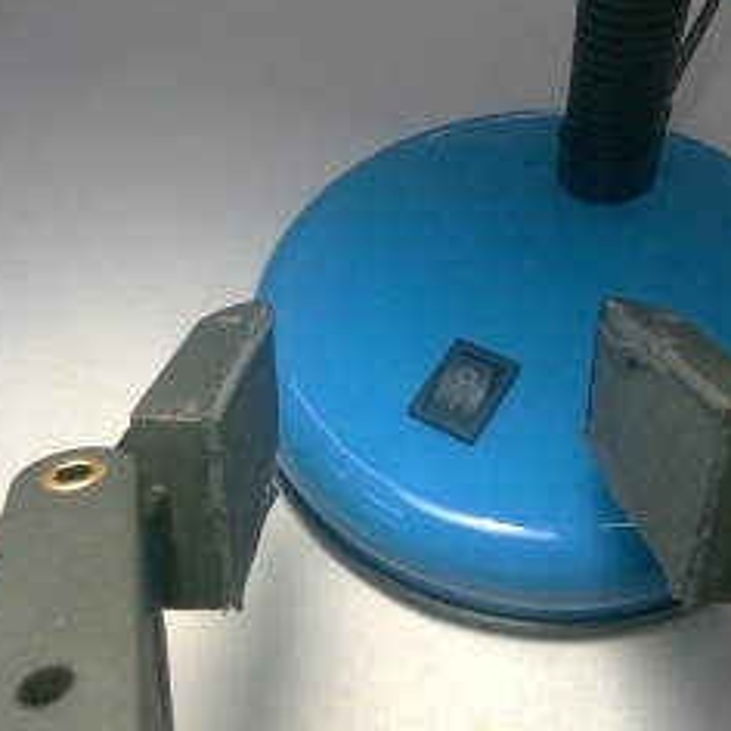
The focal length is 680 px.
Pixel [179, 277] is 0.000 m above the tabletop.
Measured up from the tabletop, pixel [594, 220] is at 0.025 m.
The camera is 0.143 m above the tabletop.
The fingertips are 0.047 m off the tabletop.
